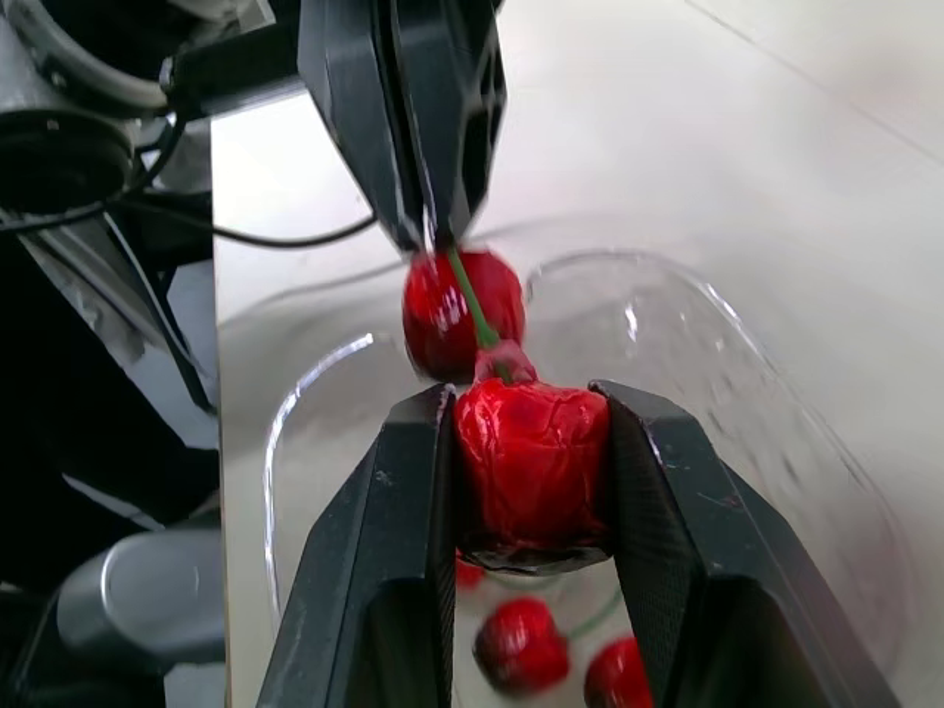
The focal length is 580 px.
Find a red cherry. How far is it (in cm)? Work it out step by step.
Location: (519, 648)
Edge pixels: (483, 670), (556, 628)
Span in pixels = sqrt((556 - 483)^2 + (670 - 628)^2) = 84 px
Actual span ≈ 2.8 cm
Depth = focal length * actual span / span in pixels = 580 * 2.8 / 84 = 19.3 cm
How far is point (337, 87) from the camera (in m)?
0.094
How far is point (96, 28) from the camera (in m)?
0.204
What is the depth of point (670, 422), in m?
0.073
